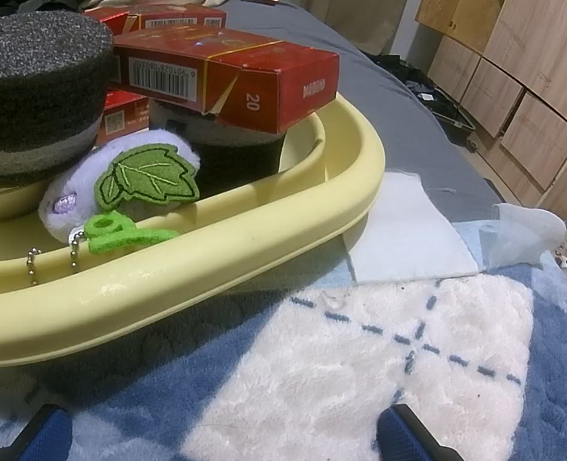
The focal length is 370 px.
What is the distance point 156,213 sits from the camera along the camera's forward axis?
12.3 centimetres

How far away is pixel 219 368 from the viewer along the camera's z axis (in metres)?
0.117

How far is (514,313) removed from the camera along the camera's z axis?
15.9cm

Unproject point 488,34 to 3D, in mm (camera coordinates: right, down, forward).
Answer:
(1073, -1046, 1504)

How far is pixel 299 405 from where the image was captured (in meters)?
0.113

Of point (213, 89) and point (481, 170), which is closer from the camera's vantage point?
point (213, 89)

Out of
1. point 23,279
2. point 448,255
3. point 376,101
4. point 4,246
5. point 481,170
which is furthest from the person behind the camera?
point 481,170

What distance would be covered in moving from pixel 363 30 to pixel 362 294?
2.017 m

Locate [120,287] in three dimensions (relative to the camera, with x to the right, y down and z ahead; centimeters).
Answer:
(-4.4, 1.4, 9.2)

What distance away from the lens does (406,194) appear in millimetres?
215

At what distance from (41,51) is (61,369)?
0.114m

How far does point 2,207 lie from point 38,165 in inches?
1.66

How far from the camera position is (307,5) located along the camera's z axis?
1.608m

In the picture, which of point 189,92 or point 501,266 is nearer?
point 189,92

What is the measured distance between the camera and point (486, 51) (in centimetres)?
150.3

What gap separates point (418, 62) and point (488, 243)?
7.142 feet

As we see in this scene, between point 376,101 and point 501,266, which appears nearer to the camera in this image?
point 501,266

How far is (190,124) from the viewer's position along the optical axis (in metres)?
0.141

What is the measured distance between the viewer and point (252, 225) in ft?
0.403

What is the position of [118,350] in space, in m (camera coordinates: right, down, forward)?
(-0.056, 0.040, 0.114)

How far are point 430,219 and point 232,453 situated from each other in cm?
16.1

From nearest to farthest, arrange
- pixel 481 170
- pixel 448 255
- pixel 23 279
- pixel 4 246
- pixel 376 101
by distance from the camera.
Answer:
pixel 23 279
pixel 4 246
pixel 448 255
pixel 376 101
pixel 481 170

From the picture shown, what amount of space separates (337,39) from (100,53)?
437mm
